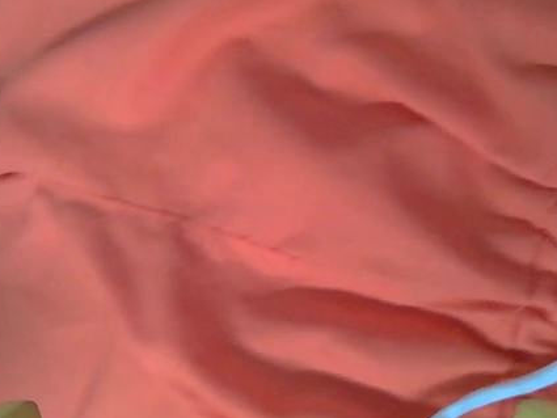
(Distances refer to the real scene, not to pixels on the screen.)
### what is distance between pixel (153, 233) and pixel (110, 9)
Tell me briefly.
Just about 11.3 cm.

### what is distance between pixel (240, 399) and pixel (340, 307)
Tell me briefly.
Just about 6.0 cm.

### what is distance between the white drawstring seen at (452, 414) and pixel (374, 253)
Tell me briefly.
Just about 6.3 cm.

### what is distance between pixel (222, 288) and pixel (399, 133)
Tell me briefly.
Just about 10.6 cm.

